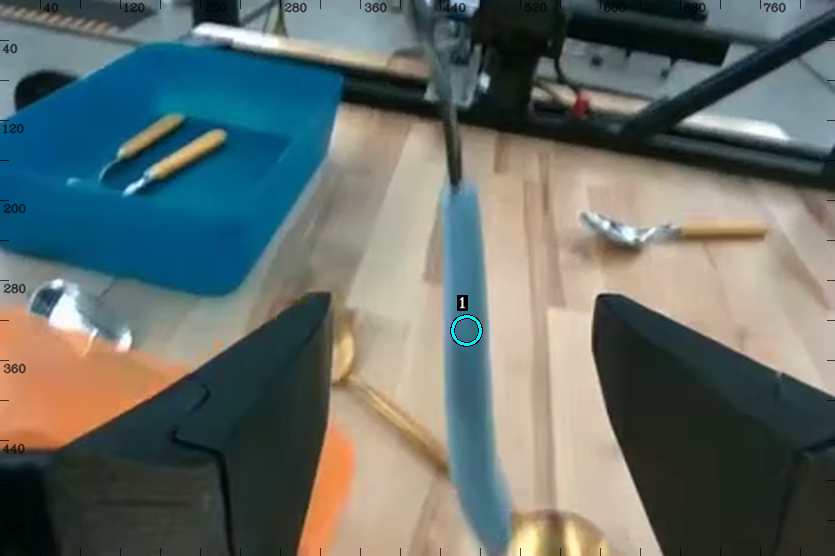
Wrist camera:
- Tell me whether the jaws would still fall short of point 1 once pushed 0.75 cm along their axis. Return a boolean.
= true
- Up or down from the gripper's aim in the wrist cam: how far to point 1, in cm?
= 1.3 down
